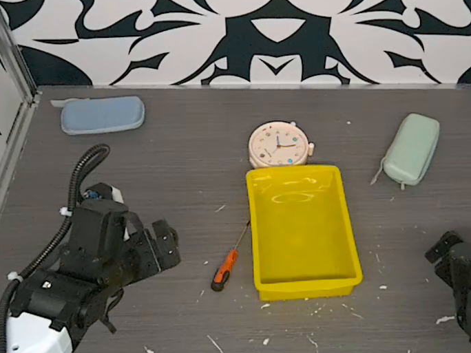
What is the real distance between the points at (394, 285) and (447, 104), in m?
0.513
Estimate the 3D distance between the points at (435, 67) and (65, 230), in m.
0.946
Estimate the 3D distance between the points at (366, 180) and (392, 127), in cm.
15.9
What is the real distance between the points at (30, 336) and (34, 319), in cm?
1.7
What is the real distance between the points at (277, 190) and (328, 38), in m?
0.378
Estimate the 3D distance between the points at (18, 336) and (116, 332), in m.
0.165
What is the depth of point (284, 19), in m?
1.149
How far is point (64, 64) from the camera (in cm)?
122.4
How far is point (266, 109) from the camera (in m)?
1.238
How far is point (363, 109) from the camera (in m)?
1.244
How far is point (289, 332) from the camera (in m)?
0.876
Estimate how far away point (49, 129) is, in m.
1.178
